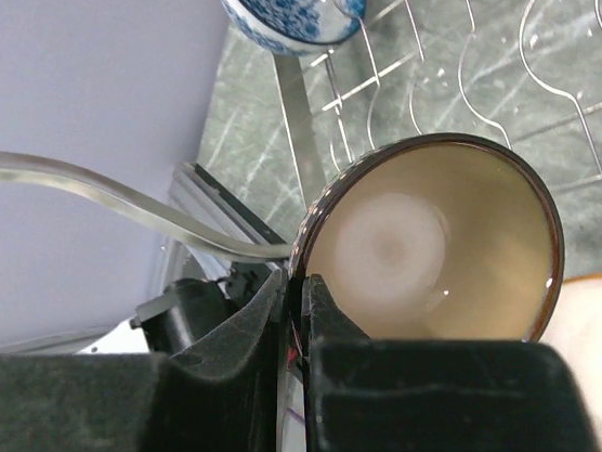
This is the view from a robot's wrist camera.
Question: Work out how far point column 349, row 60 is from the camera's viewpoint. (in centimeters)
Answer: 38.9 cm

Question: Which sits closer to the camera, point column 474, row 351 or point column 350, row 299, in this frame?
Answer: point column 474, row 351

Question: whether point column 129, row 323 is farther from the viewer than point column 462, row 137
Write 1 for yes and 0 for no.
Answer: 1

